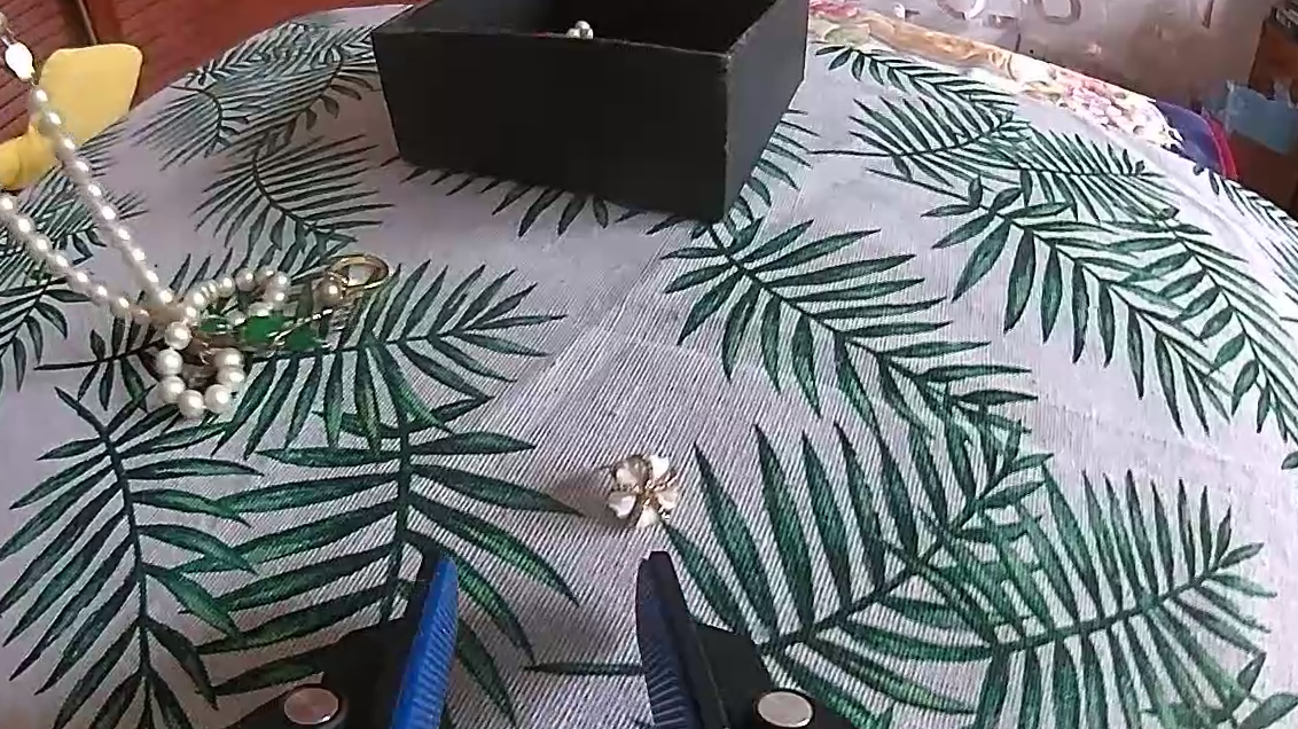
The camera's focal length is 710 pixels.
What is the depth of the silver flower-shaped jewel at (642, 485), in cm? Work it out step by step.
Physical size ≈ 1.6 cm
Edges: (642, 453), (642, 527)
Size in the image = 527 − 453 = 74 px
Depth = focal length × physical size ÷ size in the image = 710 × 1.6 ÷ 74 = 15.4 cm
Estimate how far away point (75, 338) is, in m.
0.22
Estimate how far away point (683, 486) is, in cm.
15.1
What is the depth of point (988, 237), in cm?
19.8
